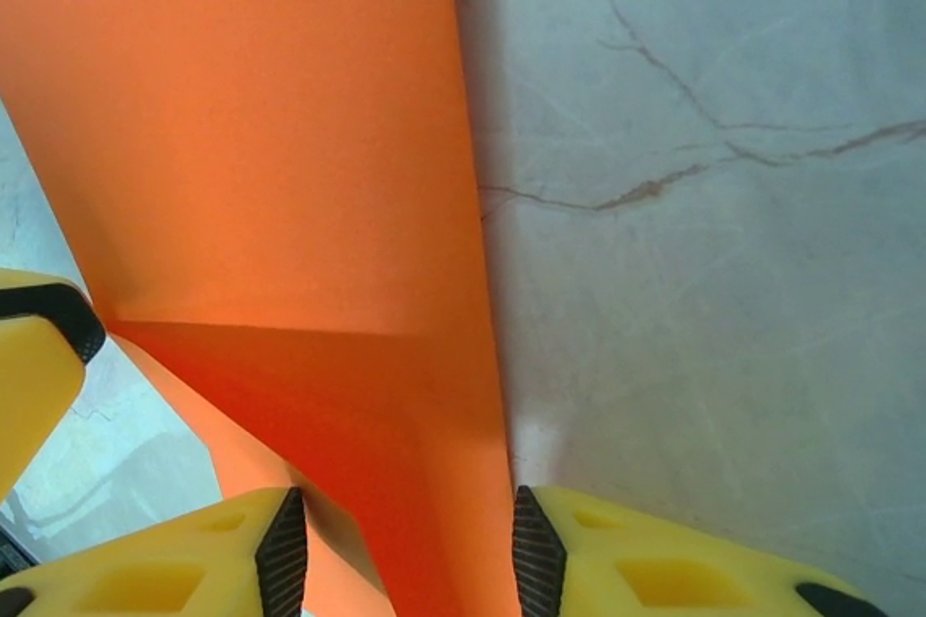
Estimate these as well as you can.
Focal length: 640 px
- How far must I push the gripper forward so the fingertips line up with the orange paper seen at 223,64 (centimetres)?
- around 3.1cm
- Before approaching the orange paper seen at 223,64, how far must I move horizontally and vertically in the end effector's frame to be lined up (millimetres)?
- 28mm left, then 59mm up
